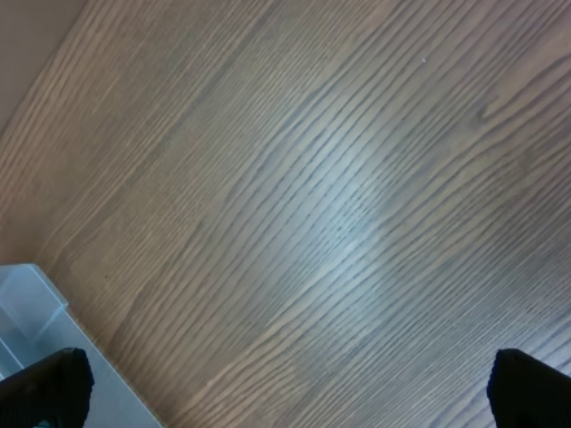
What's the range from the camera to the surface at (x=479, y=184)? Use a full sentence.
Looking through the camera, the surface at (x=479, y=184) is about 13.8 in away.
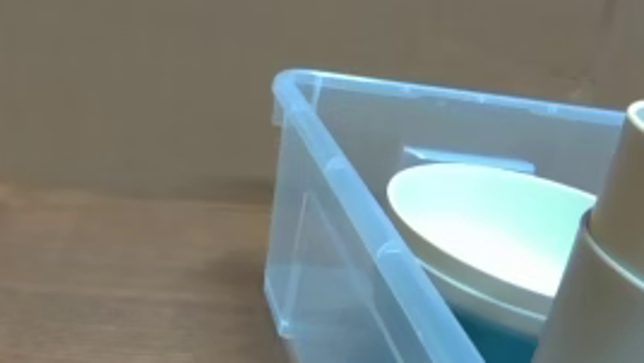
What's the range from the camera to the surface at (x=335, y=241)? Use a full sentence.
Looking through the camera, the surface at (x=335, y=241) is about 13.7 in away.
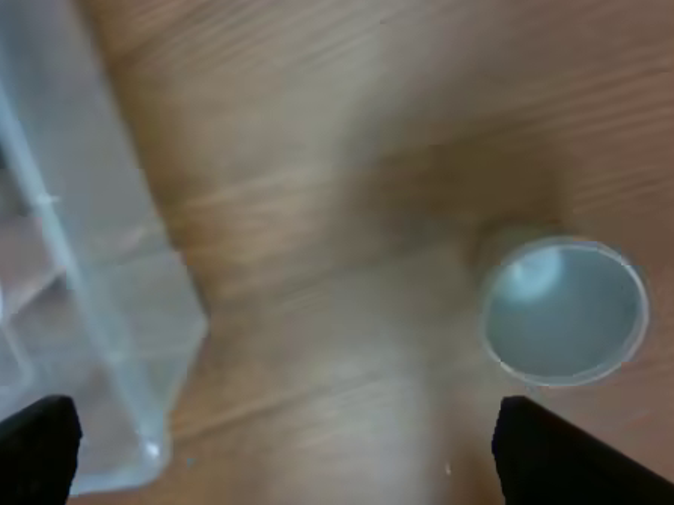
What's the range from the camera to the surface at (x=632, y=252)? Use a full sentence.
Looking through the camera, the surface at (x=632, y=252) is about 13.0 in away.
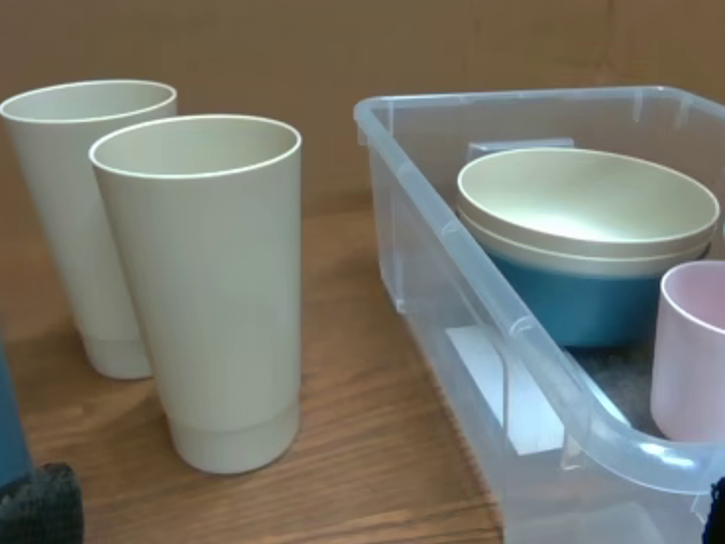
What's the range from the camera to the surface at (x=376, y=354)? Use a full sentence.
Looking through the camera, the surface at (x=376, y=354) is about 16.8 in away.
